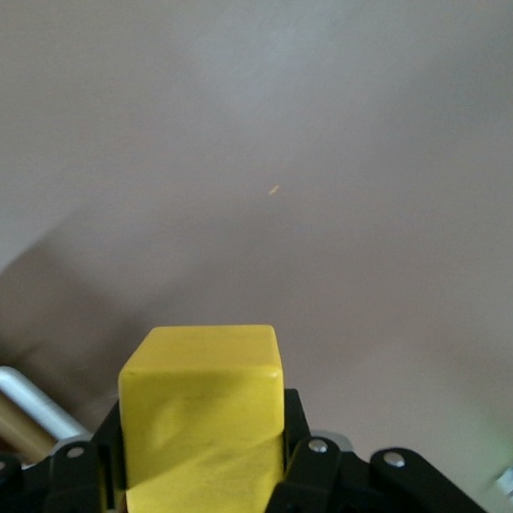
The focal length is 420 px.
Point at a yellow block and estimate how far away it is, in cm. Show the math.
Pixel: (201, 412)
Edge pixels: (120, 421), (283, 418)
Size in pixels = sqrt((283 - 120)^2 + (421 - 418)^2) = 163 px
Real size: about 5.0 cm
Depth = focal length * real size / size in pixels = 420 * 5.0 / 163 = 12.9 cm
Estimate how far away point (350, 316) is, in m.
0.493
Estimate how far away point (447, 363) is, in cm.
51.5
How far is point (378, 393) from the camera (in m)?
0.523
